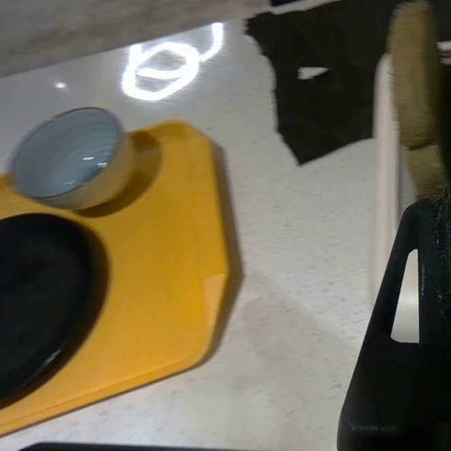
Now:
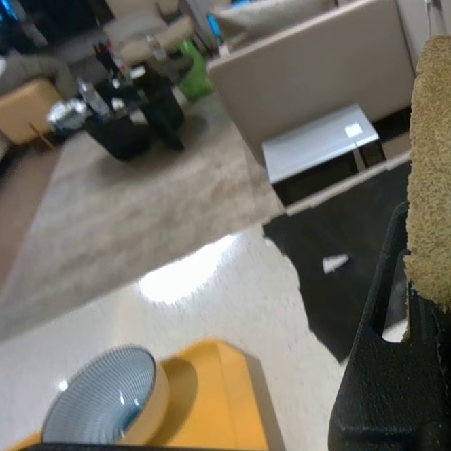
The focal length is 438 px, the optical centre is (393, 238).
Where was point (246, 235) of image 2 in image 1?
[227, 27]
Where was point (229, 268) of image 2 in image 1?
[204, 57]
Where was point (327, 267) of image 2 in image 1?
[304, 74]
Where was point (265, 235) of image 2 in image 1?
[247, 30]
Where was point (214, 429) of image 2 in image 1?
[174, 200]
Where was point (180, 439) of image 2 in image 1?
[141, 205]
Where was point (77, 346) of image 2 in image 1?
[44, 104]
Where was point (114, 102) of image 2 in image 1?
out of view
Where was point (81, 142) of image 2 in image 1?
out of view
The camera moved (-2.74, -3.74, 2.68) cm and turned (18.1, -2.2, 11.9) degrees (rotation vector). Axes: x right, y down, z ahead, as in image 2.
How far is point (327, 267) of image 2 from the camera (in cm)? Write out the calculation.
Match in image 1: (304, 74)
Lens distortion: small
Corrected for the turn = (304, 74) rotated by (-18.1, 2.2, -11.9) degrees = (310, 238)
Disparity in y = 238 - 267 = -29 px
Pixels from centre = 238 - 238 = 0 px
Depth = (focal length * move down - pixels from centre * move ahead) / disparity = (438 * (-3.74) - 0 * 2.68) / (-29) = (-1638.12 - 0) / (-29) = -1638.12 / (-29) = 56.5 cm
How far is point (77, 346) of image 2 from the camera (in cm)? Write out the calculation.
Match in image 1: (44, 104)
Lens distortion: too large to triangulate
Depth by eye ~ 57.7 cm
